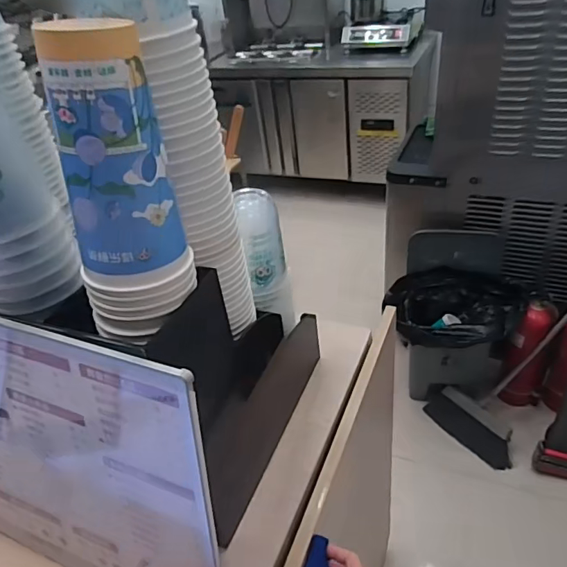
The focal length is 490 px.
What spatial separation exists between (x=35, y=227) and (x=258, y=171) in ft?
7.607

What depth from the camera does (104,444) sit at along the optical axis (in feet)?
1.284

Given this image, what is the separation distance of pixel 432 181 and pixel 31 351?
1278 millimetres

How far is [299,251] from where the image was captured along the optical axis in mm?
2752

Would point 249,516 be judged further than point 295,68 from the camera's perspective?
No

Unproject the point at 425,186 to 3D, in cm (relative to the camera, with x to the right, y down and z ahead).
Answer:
(42.2, -28.5, 145.9)

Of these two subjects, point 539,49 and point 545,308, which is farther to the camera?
point 545,308

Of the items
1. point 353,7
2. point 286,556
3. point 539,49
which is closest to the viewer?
point 286,556

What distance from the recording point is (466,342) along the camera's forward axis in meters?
1.322

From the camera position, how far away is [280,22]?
8.617ft

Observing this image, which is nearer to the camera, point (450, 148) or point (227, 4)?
point (450, 148)

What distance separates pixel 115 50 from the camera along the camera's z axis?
32.0cm

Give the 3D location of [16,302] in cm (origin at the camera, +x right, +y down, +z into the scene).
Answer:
(-22.9, 1.7, 43.0)

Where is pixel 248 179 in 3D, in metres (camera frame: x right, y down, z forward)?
(-0.189, -0.568, 2.735)

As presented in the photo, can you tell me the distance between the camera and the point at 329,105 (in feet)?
7.551

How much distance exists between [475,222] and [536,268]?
21.7 cm

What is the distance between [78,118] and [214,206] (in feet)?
0.499

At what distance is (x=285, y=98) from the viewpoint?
2.384 m

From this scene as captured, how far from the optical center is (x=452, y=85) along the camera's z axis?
4.145 ft

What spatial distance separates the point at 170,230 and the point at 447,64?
43.53 inches

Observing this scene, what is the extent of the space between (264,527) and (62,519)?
21.3 centimetres

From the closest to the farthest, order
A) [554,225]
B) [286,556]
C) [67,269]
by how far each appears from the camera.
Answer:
[67,269] < [286,556] < [554,225]

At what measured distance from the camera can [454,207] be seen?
4.775 ft
